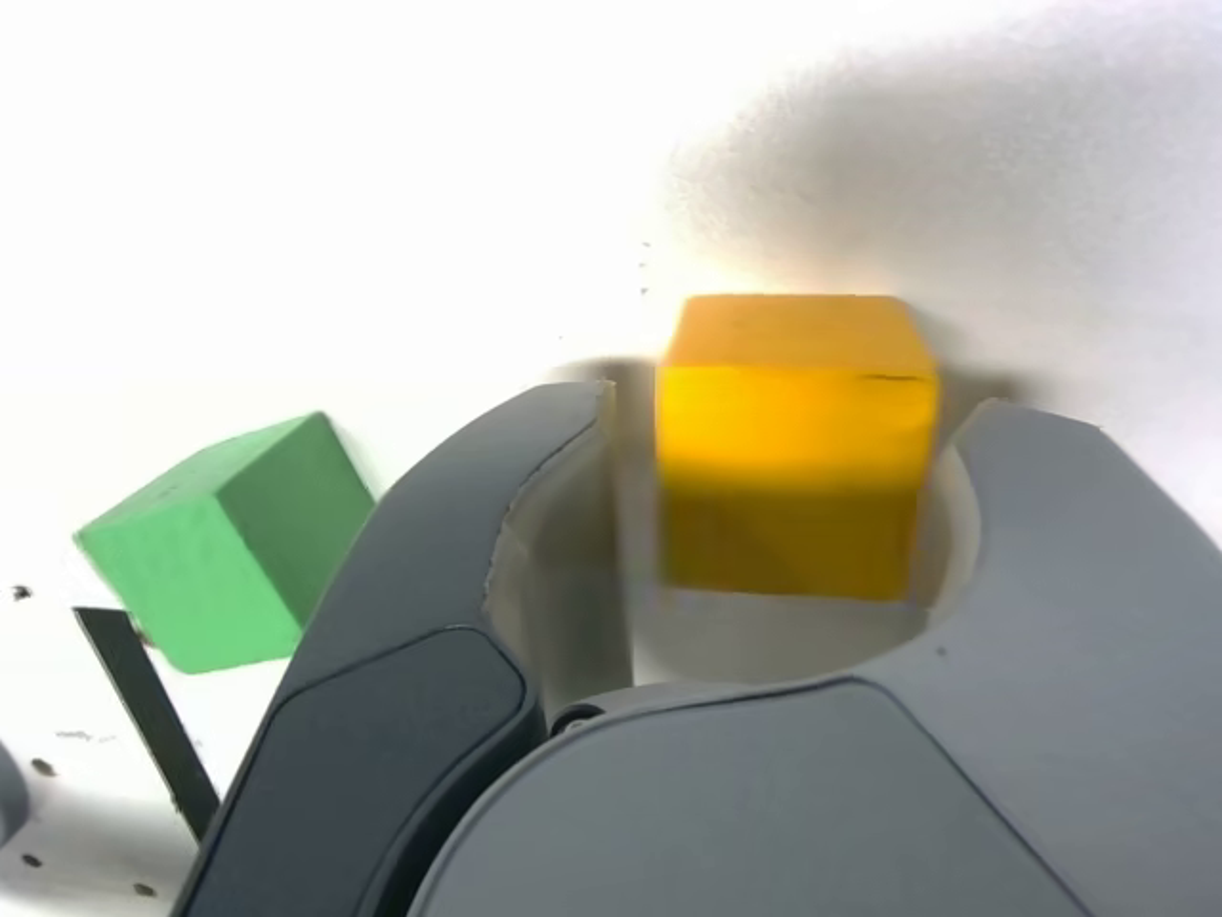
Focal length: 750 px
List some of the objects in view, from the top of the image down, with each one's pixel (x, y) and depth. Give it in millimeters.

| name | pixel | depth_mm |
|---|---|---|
| yellow cube | [795, 434] | 103 |
| green cube | [226, 556] | 146 |

